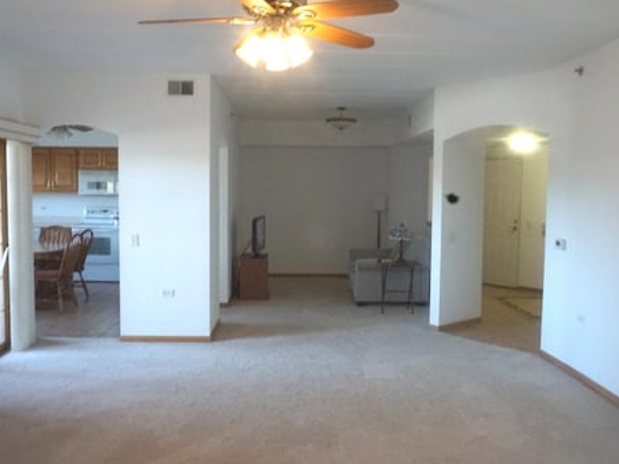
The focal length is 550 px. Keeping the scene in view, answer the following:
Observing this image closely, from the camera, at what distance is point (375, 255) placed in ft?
27.9

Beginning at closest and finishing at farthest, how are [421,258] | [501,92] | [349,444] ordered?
[349,444] < [501,92] < [421,258]

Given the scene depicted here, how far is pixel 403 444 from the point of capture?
3.45 meters

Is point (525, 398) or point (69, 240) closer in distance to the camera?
point (525, 398)

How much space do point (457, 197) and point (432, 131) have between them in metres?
0.96

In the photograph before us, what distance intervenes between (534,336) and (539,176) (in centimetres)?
349

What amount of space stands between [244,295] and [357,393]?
3768mm

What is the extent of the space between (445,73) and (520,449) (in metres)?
3.52

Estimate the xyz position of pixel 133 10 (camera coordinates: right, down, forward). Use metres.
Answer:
(-1.13, -1.42, 3.52)

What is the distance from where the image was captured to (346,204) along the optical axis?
33.3ft

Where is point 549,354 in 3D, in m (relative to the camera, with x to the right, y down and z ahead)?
(2.25, 1.15, 5.15)

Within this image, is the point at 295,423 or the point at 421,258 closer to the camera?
the point at 295,423

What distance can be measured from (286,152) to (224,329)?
473cm

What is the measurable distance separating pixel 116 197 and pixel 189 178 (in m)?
4.14

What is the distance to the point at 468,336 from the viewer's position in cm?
596

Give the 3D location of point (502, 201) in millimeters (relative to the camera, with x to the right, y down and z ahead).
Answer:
(3205, -503, 9107)

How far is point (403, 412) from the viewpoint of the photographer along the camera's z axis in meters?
3.94

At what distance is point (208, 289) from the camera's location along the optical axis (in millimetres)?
5670

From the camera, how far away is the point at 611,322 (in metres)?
4.22

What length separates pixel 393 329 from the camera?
6193 mm

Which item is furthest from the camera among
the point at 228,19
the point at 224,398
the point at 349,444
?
the point at 224,398

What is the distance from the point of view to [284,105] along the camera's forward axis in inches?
304
